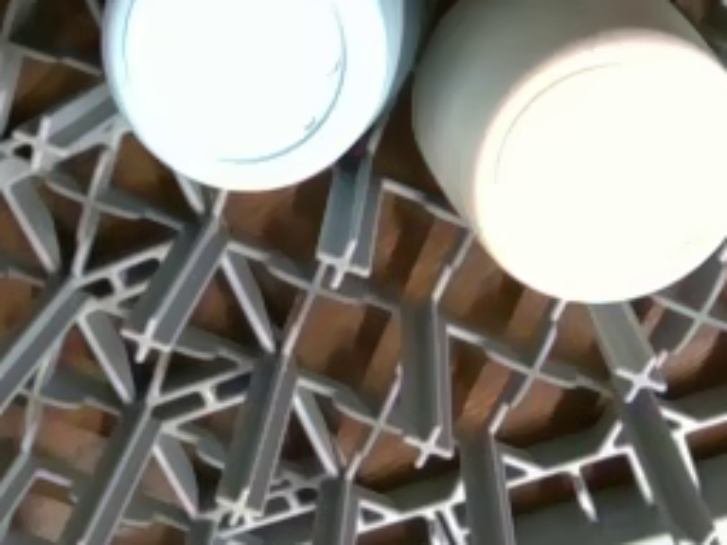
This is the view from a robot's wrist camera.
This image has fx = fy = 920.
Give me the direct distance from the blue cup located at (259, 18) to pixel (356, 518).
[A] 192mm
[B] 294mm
[A]
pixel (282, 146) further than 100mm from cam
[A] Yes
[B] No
[A]
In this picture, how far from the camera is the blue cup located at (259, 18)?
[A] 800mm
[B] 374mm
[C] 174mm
[C]
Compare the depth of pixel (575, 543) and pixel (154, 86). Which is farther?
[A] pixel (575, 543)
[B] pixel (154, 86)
[A]
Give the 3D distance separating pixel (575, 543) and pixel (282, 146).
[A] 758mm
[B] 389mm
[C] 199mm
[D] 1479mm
[C]
